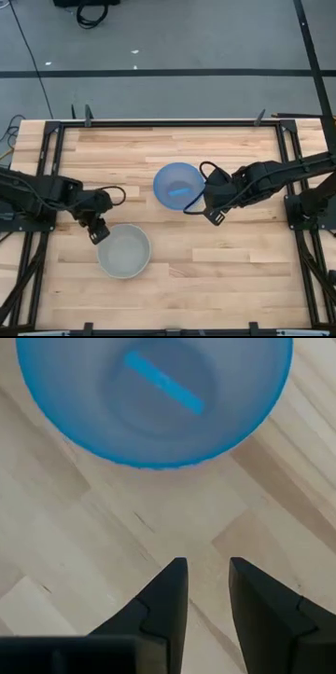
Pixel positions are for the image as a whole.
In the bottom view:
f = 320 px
I'd like the distance from the camera to the blue bowl at 157,397. Answer in centimeters. Leave out the unit.
Answer: 26.1
Which vertical way does the arm shift, in its camera's picture, to aim straight at the blue bowl at 157,397?
Answer: up
Exercise: find the lateral displacement from the fingertips to the blue bowl at 157,397. Answer in centimeters.
Answer: 3.2 left
